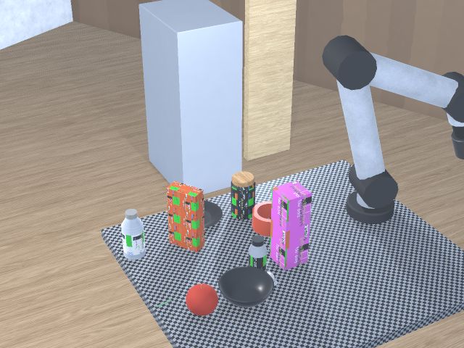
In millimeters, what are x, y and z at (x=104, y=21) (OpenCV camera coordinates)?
(-939, -1120, 5422)

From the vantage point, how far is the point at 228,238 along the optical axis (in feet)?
6.49

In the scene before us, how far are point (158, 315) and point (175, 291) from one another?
0.306 ft

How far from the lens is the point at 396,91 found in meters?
1.88

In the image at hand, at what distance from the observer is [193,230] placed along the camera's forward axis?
1.89 metres

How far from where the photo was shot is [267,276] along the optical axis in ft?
5.84

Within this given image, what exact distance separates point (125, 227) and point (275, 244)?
0.38 m

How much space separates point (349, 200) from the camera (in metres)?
2.07

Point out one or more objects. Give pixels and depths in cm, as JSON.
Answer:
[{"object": "box", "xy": [185, 216], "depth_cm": 188.1}]

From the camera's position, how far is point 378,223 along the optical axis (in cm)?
203.2

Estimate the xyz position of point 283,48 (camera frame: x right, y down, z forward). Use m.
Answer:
(0.247, -0.605, 3.576)

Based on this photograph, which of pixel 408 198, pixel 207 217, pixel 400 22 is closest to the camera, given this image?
pixel 207 217

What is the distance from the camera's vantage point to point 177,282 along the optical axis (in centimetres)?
182.1

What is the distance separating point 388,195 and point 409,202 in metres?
1.53

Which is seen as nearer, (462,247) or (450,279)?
(450,279)

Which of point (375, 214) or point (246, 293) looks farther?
point (375, 214)

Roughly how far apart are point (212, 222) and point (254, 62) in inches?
65.48

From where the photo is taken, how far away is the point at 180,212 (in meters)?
1.88
